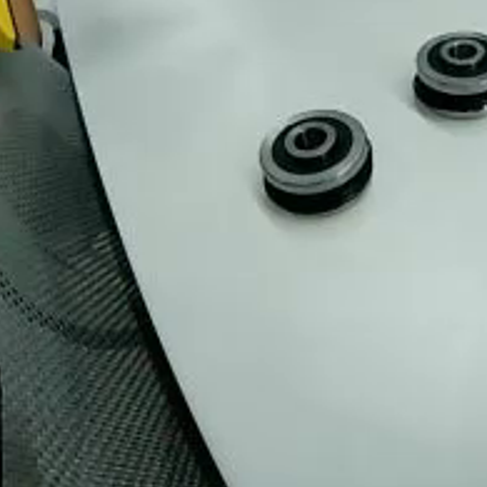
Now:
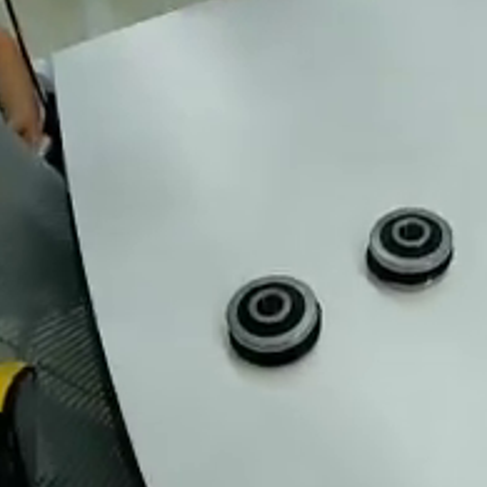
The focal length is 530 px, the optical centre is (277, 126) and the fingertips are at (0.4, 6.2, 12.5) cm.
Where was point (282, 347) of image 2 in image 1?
[325, 186]
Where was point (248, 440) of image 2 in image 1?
[293, 302]
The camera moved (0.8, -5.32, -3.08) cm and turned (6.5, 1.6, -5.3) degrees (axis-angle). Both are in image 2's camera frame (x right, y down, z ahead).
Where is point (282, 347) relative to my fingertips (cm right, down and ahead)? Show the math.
Match in image 1: (325, 186)
Lens distortion: too large to triangulate
Depth ≈ 21.6 cm
Right of the camera ≈ 0.2 cm
Down from the camera ≈ 9.6 cm
Offset = (right, down, depth) − fingertips = (0.2, 9.6, 21.6) − (0.4, 6.2, 12.5) = (-0.2, 3.4, 9.1) cm
Between the fingers? no
